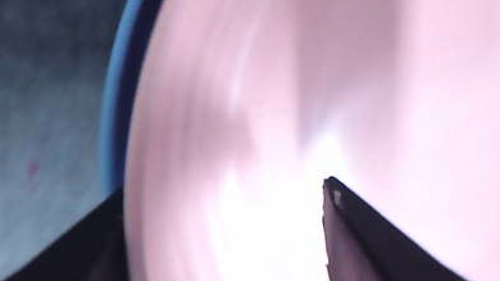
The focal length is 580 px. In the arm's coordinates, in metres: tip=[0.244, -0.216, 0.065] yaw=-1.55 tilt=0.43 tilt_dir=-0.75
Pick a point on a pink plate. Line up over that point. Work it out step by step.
Pink plate: pixel (396, 17)
Going straight down, the gripper lands at: (235, 194)
Gap right in the picture ≈ 0.046 m
Gap up in the picture ≈ 0.038 m
Picture right, in the arm's axes = (cos(yaw), sin(yaw)) = (cos(-1.55), sin(-1.55)) = (0.021, -1.000)
Picture up, in the arm's axes = (-sin(yaw), cos(yaw)) = (1.000, 0.021)
Move = gap right × picture right + gap up × picture up = 0.046 × (0.021, -1.000) + 0.038 × (1.000, 0.021) = (0.039, -0.045) m
Goal = tip + move = (0.244, -0.216) + (0.039, -0.045) = (0.283, -0.261) m
Distance to move = √(0.039² + (-0.045)²) = 0.060 m
Lined up before the move (within 0.02 m)? 0.060 ≥ 0.02, so no
